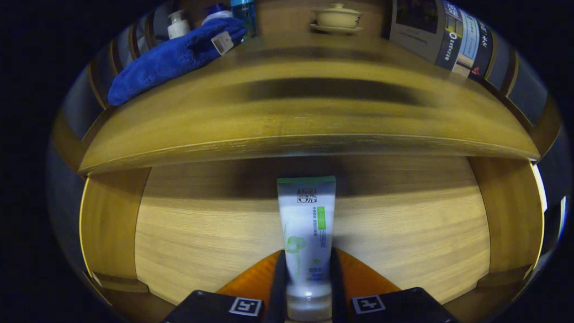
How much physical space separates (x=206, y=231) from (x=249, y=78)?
0.181 metres

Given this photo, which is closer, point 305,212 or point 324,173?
point 305,212

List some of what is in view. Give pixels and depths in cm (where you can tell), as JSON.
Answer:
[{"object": "countertop", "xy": [303, 125], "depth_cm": 7.5}, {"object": "lidded cup", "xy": [337, 17]}, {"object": "white tube", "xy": [306, 236], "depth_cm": 11.5}, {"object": "blue cloth", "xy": [171, 62]}, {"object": "open drawer", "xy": [198, 236], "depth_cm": 17.6}]

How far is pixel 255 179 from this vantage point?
0.211m

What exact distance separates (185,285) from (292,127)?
9.03 inches

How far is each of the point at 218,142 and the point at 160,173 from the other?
0.810 ft

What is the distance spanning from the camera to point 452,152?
0.064 metres

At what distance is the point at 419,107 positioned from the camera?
77 mm

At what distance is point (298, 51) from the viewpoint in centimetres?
14.4

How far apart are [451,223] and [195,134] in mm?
269

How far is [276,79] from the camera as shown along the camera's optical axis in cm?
10.5

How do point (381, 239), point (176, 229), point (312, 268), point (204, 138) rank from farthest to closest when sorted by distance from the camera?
1. point (176, 229)
2. point (381, 239)
3. point (312, 268)
4. point (204, 138)

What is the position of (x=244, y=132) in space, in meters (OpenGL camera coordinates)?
(-0.019, 0.015, -0.078)

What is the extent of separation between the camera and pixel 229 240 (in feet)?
0.557

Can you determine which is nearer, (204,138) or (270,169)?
(204,138)

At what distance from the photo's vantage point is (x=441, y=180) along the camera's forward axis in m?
0.174

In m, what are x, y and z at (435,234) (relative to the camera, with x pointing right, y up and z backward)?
(0.166, -0.090, -0.135)

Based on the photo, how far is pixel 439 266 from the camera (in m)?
0.111
